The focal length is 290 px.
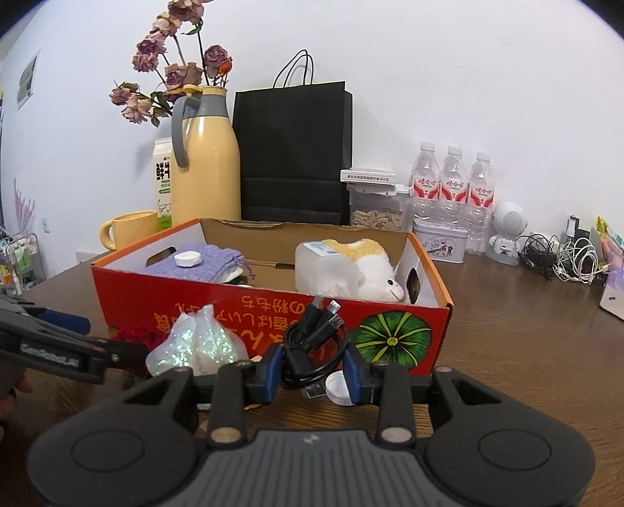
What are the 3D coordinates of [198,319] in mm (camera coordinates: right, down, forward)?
(-73, 24, 173)

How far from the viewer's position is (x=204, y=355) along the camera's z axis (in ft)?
0.51

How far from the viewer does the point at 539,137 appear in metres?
0.45

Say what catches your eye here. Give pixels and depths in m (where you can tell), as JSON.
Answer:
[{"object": "red cardboard box", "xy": [273, 312], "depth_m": 0.201}, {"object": "white bottle cap", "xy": [337, 386], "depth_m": 0.193}, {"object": "black coiled cable", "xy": [316, 331]}, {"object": "plush toy", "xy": [362, 269]}]

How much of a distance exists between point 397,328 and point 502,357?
0.469ft

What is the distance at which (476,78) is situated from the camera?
1.480ft

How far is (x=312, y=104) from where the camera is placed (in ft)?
1.59

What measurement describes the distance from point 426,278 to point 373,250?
0.334 feet

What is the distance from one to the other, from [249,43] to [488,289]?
0.77m

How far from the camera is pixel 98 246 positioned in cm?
95.4

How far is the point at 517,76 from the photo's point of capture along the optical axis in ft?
1.35

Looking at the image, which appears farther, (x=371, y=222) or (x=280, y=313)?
(x=371, y=222)

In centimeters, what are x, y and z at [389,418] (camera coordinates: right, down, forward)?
(1.9, 3.3, 6.4)

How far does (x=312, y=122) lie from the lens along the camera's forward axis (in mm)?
498

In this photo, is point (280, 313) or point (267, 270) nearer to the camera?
point (280, 313)

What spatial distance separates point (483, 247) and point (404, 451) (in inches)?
24.77

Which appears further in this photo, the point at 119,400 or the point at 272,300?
the point at 272,300

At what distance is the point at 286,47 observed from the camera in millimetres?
532
